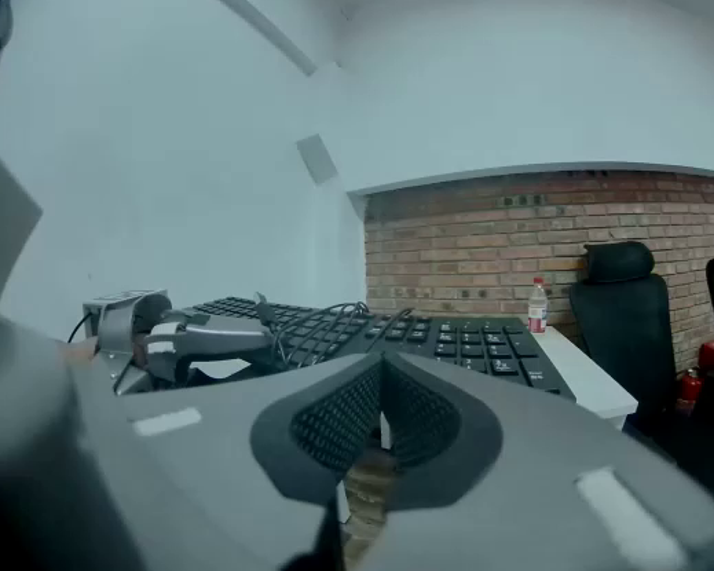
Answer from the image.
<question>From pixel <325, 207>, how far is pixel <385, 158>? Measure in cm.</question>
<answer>29.0cm</answer>
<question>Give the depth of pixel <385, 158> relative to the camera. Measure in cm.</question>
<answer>61.4cm</answer>
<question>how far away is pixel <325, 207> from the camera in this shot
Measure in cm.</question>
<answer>76.0cm</answer>
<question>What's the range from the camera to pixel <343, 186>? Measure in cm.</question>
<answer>70.4cm</answer>
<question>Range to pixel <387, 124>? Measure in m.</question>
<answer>0.596m</answer>
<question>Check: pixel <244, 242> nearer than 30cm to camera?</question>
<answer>no</answer>
